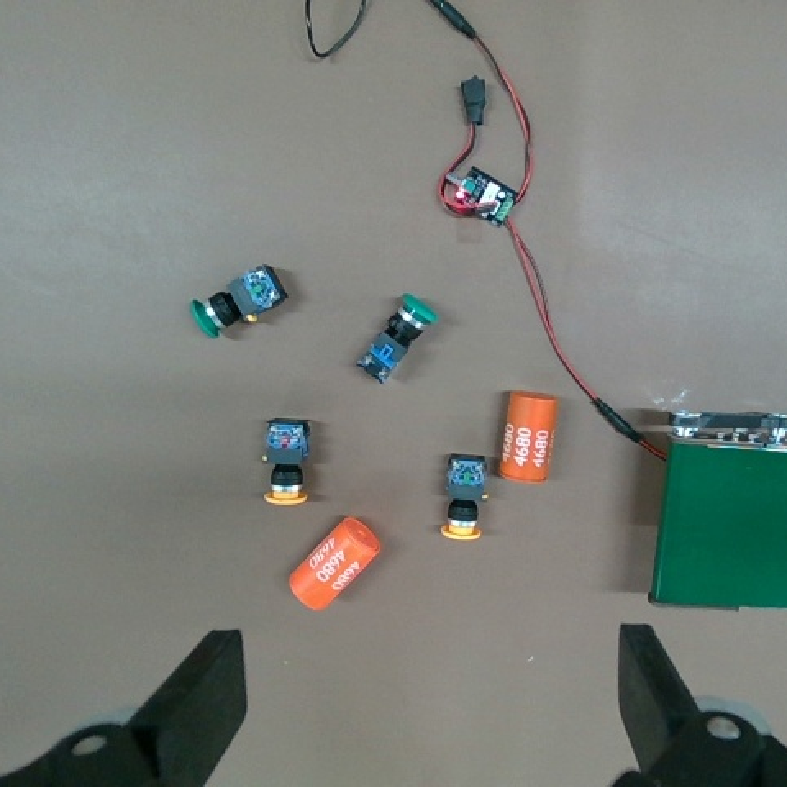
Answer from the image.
Where along the depth axis is the orange cylinder near x=348, y=548, counting from the camera?
approximately 59.0 cm
Estimate how far the orange cylinder near x=348, y=548 sits to the left or right of the gripper tips.
10.9 cm to the left
What two moves in the plane perpendicular to the gripper's axis would put the TCP in line with the green cap near x=422, y=312?
3.8 cm to the left; 10.5 cm up
